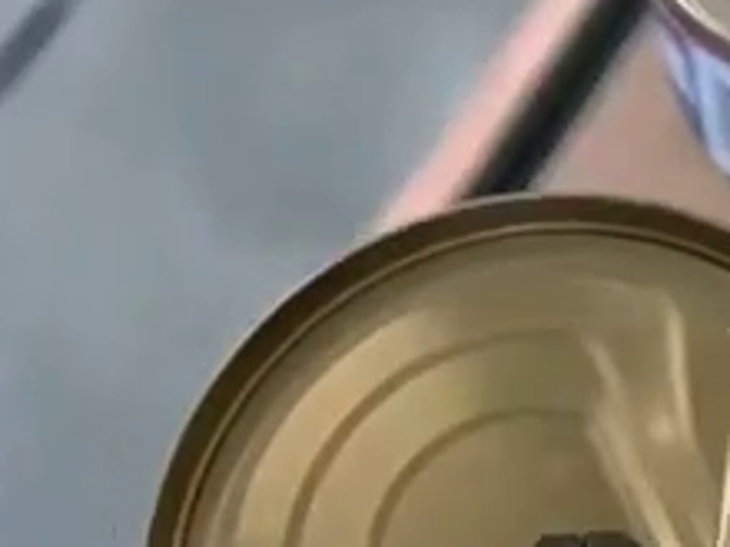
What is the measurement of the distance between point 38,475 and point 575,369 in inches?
54.03

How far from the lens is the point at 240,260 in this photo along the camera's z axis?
147.7 cm

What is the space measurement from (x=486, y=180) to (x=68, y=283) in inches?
55.46

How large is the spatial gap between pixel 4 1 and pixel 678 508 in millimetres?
1813

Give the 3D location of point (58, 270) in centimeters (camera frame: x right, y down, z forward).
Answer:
(-42.1, 0.1, 156.7)

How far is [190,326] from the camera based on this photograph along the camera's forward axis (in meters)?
1.448

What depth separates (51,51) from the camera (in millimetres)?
1803

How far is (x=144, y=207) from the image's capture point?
1574 millimetres

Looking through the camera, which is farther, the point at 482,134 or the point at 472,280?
the point at 482,134

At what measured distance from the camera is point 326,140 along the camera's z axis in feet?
5.012

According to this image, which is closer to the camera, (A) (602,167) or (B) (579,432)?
(B) (579,432)

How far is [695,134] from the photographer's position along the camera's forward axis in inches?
7.23

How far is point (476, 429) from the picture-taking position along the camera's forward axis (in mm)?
124

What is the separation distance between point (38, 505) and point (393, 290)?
134.3 cm

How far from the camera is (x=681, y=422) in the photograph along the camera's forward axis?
0.119 m

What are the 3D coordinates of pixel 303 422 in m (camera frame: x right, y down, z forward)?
(-0.007, 0.018, 0.129)

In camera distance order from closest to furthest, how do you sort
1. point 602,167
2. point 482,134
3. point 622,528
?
1. point 622,528
2. point 602,167
3. point 482,134

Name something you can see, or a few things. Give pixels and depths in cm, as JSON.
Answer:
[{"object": "gold-lidded tin", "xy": [419, 462], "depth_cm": 12.4}]
